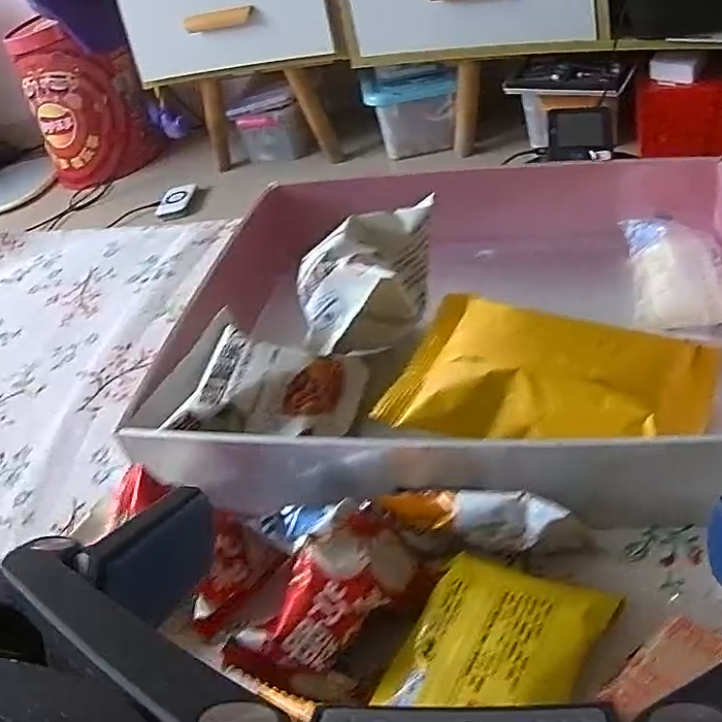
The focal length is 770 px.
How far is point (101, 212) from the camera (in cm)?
129.4
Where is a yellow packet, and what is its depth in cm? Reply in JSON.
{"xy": [500, 628], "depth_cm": 21.6}
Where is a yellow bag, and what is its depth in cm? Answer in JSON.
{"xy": [548, 374], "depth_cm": 27.4}
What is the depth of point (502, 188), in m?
0.408
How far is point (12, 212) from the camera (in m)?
1.390
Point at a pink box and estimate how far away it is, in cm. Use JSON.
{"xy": [464, 463], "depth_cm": 25.2}
